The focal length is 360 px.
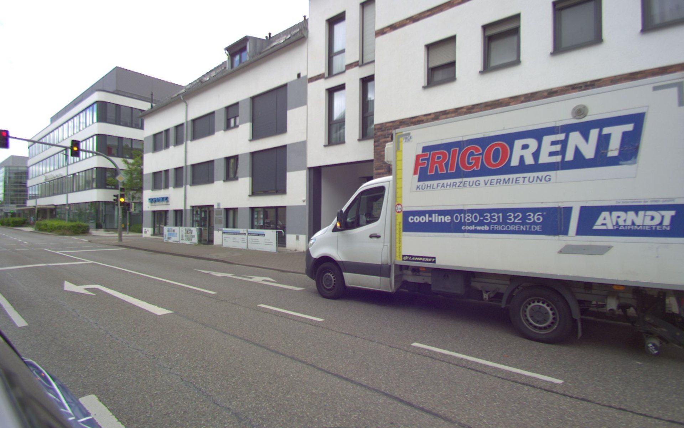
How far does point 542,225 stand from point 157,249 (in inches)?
694

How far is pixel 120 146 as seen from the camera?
41689 mm

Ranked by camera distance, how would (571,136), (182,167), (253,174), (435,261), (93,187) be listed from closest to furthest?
(571,136)
(435,261)
(253,174)
(182,167)
(93,187)

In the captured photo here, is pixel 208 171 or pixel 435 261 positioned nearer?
pixel 435 261

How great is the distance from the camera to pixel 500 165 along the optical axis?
467 cm

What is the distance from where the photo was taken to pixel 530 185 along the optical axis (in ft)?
14.5

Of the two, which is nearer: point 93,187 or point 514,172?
point 514,172

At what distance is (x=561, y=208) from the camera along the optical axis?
4.23 m

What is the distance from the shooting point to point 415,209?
5.49 meters

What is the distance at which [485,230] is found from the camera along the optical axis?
4754mm

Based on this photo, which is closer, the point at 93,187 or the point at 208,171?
the point at 208,171

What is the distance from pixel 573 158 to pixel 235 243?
14896 millimetres

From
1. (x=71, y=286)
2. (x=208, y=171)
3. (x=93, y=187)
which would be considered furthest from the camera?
(x=93, y=187)

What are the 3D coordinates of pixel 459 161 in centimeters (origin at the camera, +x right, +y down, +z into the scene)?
(174, -70, 502)

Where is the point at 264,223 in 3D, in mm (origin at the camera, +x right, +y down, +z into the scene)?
(-3566, 507, 17532)

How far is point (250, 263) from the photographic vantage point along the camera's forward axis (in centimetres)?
1228

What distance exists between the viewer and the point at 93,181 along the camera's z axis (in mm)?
41319

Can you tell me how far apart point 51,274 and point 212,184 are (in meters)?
11.5

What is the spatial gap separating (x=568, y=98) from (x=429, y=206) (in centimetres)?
213

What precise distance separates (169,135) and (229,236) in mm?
12205

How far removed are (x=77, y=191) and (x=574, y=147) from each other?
2169 inches

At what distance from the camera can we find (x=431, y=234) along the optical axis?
5279 mm

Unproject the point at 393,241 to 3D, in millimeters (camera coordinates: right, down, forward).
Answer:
(921, 455, 5721)
